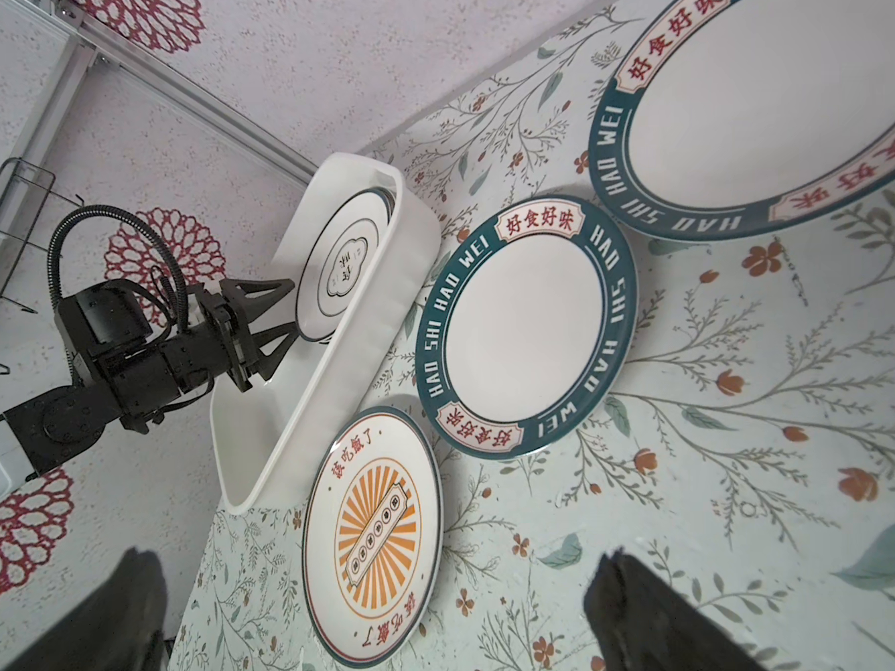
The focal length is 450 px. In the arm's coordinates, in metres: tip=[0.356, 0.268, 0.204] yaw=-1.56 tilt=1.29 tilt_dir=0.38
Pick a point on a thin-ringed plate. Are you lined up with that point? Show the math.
Thin-ringed plate: pixel (372, 532)
Where the gripper would land if lowered vertically: (727, 629)
Offset right in the picture ≈ -0.227 m
Offset up in the picture ≈ 0.078 m
Picture right, in the arm's axes = (cos(yaw), sin(yaw)) = (cos(-1.56), sin(-1.56)) = (0.011, -1.000)
Picture up, in the arm's axes = (-sin(yaw), cos(yaw)) = (1.000, 0.011)
Move = offset right · picture right + offset up · picture up = -0.227 · (0.011, -1.000) + 0.078 · (1.000, 0.011) = (0.076, 0.228) m
Goal = tip + move = (0.356, 0.268) + (0.076, 0.228) = (0.432, 0.496) m
Distance to move = √(0.076² + 0.228²) = 0.240 m
Lined up (within 0.02 m)? 0.240 ≥ 0.02, so no
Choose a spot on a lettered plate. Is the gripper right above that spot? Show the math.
Lettered plate: pixel (532, 300)
Where the gripper would land if lowered vertically: (727, 629)
Offset right in the picture ≈ -0.042 m
Offset up in the picture ≈ 0.188 m
Picture right, in the arm's axes = (cos(yaw), sin(yaw)) = (cos(-1.56), sin(-1.56)) = (0.011, -1.000)
Picture up, in the arm's axes = (-sin(yaw), cos(yaw)) = (1.000, 0.011)
Move = offset right · picture right + offset up · picture up = -0.042 · (0.011, -1.000) + 0.188 · (1.000, 0.011) = (0.188, 0.044) m
Goal = tip + move = (0.356, 0.268) + (0.188, 0.044) = (0.544, 0.312) m
Distance to move = √(0.188² + 0.044²) = 0.193 m
Lined up (within 0.02 m)? 0.193 ≥ 0.02, so no
